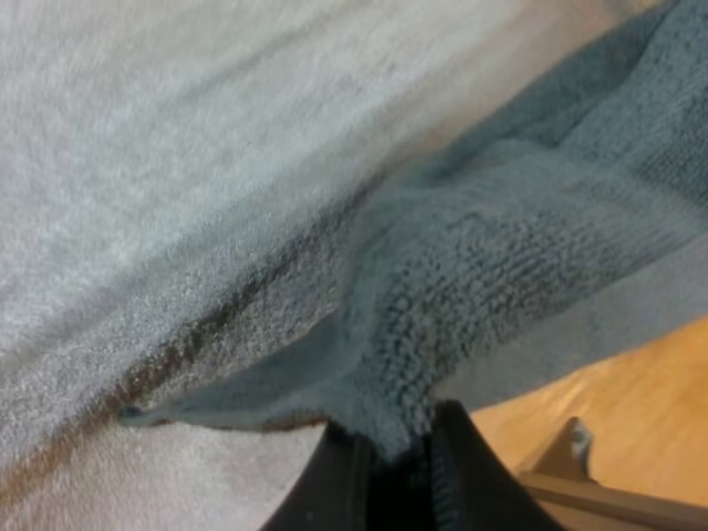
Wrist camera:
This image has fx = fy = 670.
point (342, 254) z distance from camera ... 40.6 centimetres
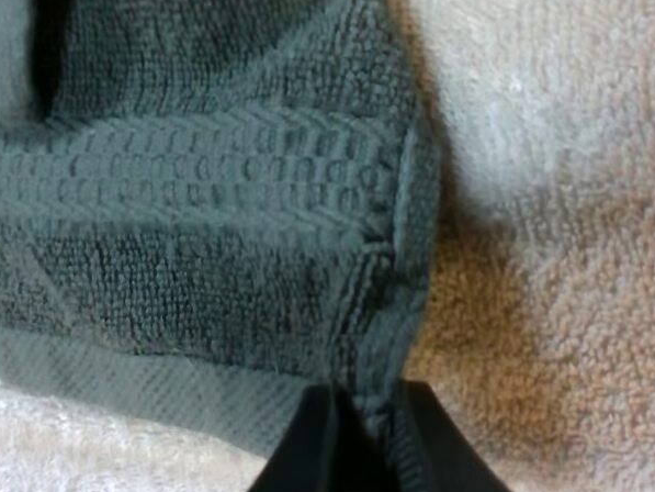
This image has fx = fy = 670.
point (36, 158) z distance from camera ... 14.9 centimetres
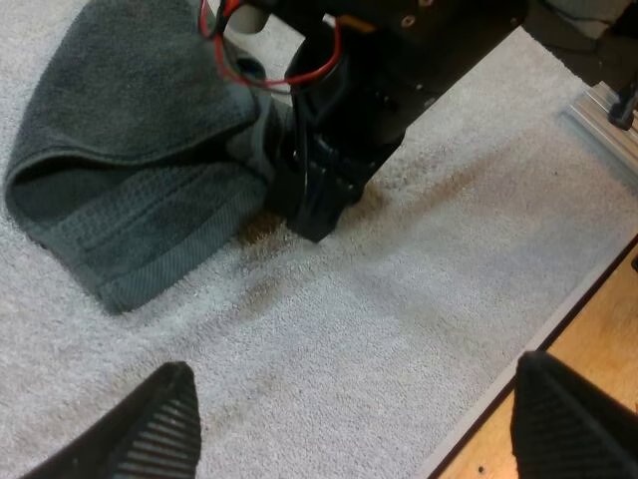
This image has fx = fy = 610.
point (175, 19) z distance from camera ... 38.9 centimetres
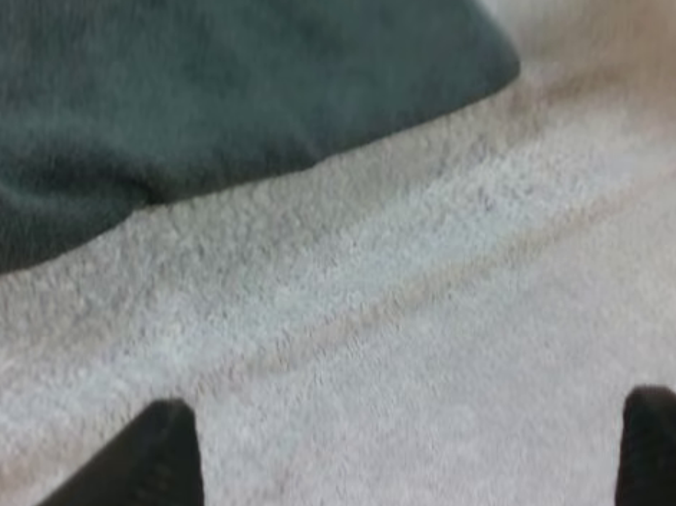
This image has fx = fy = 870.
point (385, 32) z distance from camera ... 42.4 centimetres
